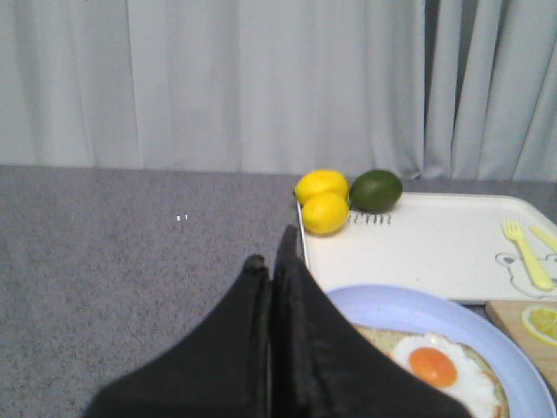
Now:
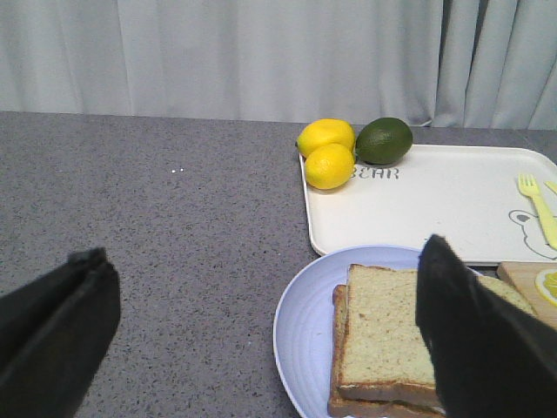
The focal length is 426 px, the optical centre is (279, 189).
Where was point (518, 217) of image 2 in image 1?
[504, 259]
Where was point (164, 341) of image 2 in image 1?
hidden
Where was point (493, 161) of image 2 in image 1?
[480, 209]
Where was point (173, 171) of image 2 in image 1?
[178, 217]
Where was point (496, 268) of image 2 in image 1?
[484, 306]
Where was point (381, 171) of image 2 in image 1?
[374, 216]
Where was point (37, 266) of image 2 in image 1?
[50, 304]
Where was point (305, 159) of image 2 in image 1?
[302, 206]
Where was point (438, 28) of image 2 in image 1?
[421, 89]
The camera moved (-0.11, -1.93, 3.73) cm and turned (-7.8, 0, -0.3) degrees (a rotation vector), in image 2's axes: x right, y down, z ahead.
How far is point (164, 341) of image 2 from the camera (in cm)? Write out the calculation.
In image 1: hidden, so can't triangulate
Estimated depth ≈ 36.3 cm
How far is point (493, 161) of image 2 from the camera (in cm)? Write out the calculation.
In image 1: (480, 209)
Lens distortion: small
With the camera's turn undone = (480, 209) rotated by (7.8, 0, 0.3) degrees = (481, 152)
Shift in x = 481 - 493 = -12 px
Pixels from centre = 481 - 279 = 202 px
Depth = (focal length * move right - pixels from centre * move ahead) / shift = (426 * (-0.11) - 202 * 3.73) / (-12) = (-46.86 - 753.46) / (-12) = -800.32 / (-12) = 66.7 cm
